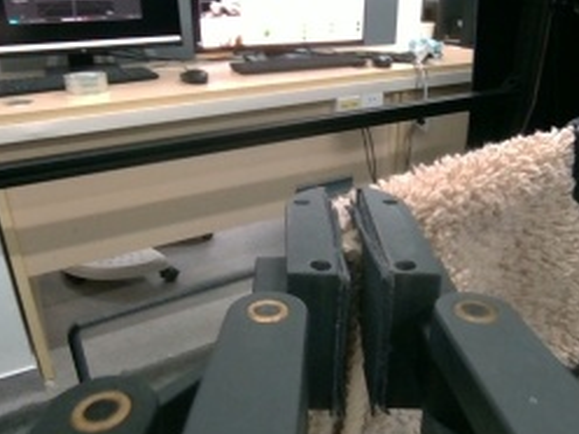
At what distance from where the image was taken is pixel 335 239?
90mm

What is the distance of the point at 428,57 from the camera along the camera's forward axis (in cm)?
171.1

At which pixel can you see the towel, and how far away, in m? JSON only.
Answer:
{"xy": [507, 239], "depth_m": 0.160}

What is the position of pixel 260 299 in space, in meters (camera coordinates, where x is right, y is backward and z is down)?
(-0.004, -0.072, 0.012)

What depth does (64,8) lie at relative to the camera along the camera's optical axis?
4.579 feet

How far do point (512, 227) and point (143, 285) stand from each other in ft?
5.645

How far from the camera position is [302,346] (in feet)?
0.204

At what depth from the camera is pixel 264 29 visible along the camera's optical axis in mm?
1640

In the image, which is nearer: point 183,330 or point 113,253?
point 113,253

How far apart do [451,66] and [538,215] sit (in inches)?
64.31

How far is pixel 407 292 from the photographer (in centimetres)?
7.7

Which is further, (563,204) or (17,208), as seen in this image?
(17,208)

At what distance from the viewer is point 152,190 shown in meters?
1.335

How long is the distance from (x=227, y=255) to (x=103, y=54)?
0.840 metres

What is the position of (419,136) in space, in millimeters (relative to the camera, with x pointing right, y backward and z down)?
(424, -1648, -263)

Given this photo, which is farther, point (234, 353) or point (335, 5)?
point (335, 5)

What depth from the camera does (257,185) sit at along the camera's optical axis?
147.8cm

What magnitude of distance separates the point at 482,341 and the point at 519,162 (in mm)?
112
